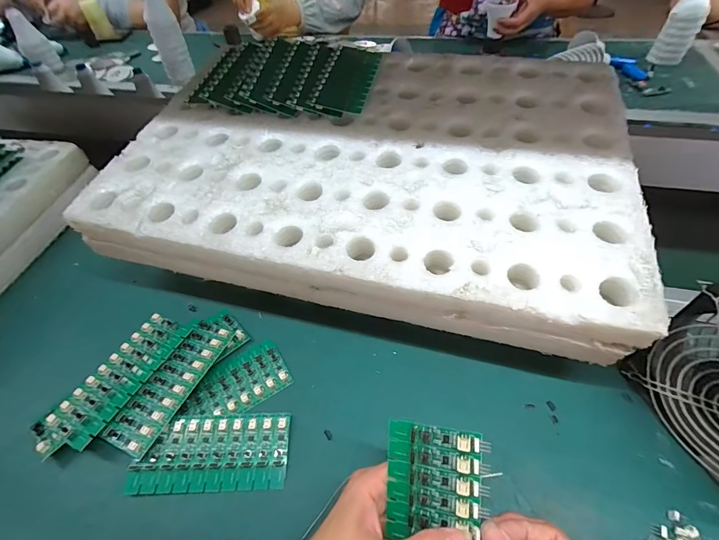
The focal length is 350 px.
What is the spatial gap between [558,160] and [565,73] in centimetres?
16.1

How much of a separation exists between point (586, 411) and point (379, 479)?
0.714ft

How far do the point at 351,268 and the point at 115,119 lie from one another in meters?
0.784

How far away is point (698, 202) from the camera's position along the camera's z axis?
1.684 ft

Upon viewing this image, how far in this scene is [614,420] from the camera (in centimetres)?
32.5

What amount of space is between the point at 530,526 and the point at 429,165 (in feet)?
1.033

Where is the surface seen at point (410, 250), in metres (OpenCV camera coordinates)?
(0.046, -0.017, 0.314)

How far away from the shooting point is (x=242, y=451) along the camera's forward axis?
12.61 inches

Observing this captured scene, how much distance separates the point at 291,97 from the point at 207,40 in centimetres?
88.4

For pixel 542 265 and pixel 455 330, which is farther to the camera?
pixel 455 330

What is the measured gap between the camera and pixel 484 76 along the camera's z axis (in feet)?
1.463

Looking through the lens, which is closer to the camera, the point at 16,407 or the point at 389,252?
the point at 389,252

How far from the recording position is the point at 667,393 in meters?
0.305

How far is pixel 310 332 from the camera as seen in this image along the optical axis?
0.412 meters

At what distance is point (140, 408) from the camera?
33.8 centimetres

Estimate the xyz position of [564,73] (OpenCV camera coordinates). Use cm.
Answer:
(25.4, -24.4, 43.4)

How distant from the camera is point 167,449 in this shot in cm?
32.0

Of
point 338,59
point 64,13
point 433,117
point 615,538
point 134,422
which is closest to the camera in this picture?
point 615,538

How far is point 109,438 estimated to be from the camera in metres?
0.324

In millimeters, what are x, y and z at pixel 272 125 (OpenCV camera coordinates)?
(-106, -176, 428)

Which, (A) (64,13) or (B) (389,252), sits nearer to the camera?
(B) (389,252)

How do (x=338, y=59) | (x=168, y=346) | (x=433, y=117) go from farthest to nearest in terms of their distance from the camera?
(x=338, y=59), (x=433, y=117), (x=168, y=346)

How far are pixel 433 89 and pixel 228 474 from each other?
479 millimetres
